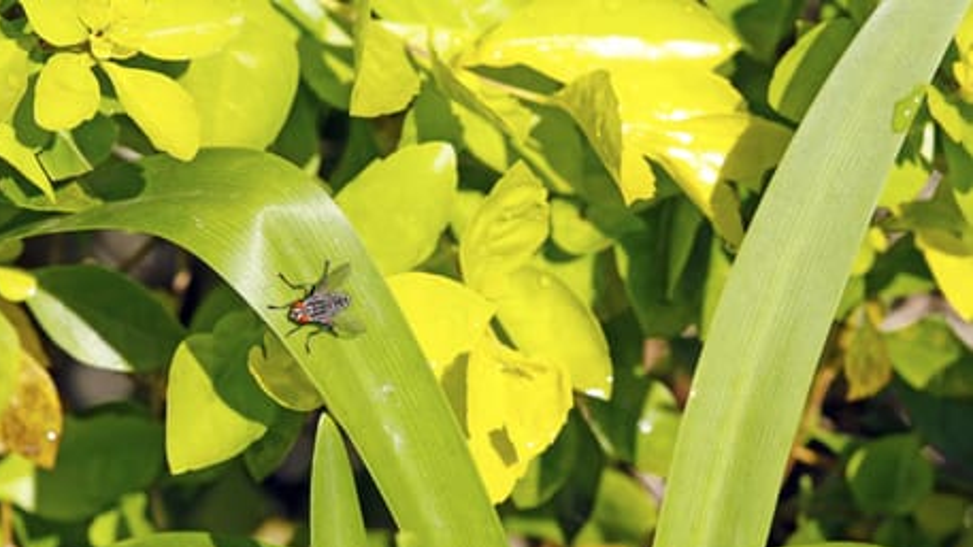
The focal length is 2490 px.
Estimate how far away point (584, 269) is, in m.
0.49
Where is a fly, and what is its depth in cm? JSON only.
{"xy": [322, 305], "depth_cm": 40.8}
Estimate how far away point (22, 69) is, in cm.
40.7
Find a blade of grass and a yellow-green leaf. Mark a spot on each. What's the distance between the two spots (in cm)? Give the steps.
Blade of grass: pixel (345, 371), depth: about 41.2 cm
Yellow-green leaf: pixel (512, 411), depth: about 41.5 cm
Gap across the image: about 2.8 cm
Depth gap = 41.5 - 41.2 = 0.3 cm
Distance = sqrt(gap across the image^2 + depth gap^2) = sqrt(2.8^2 + 0.3^2) = 2.8 cm
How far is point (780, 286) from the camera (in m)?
0.43
